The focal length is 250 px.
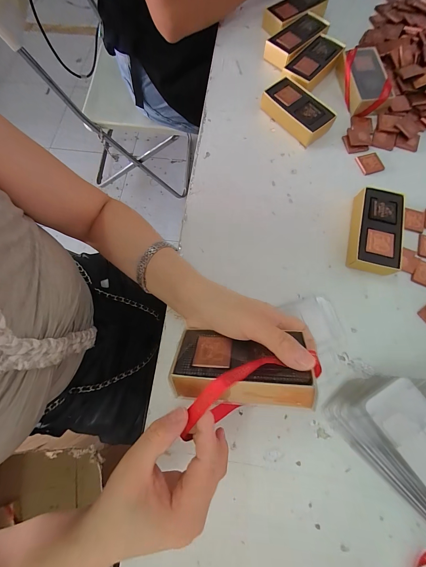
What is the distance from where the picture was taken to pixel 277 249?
0.359m

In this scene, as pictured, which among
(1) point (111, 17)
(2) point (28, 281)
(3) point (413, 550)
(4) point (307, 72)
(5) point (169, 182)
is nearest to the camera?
(2) point (28, 281)

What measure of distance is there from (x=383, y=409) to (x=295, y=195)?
0.942 feet

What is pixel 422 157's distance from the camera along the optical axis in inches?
15.08

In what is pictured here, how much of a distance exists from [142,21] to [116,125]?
1.008 feet

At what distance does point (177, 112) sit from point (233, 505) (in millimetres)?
861

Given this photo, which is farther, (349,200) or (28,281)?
(349,200)

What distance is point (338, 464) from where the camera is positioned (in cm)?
30.6

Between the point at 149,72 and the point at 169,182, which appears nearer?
the point at 149,72

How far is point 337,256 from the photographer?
13.89 inches

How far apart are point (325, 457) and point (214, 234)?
0.990ft

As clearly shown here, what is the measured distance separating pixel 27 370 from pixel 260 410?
0.816 feet

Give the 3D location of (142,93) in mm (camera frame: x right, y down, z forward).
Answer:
(-209, -561, 668)

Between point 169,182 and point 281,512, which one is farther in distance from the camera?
point 169,182

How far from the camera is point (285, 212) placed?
37.0 centimetres

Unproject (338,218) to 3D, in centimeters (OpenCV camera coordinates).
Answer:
(18.2, -10.0, 36.2)

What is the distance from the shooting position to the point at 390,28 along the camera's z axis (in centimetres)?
41.4

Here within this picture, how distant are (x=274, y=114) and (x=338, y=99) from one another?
4.33 inches

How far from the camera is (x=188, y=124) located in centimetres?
73.0

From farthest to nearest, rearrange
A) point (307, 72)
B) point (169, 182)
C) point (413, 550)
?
point (169, 182), point (307, 72), point (413, 550)

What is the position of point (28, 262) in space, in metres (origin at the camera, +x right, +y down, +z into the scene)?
(-0.165, -0.021, 0.217)

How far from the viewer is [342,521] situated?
296mm

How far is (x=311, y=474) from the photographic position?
305mm
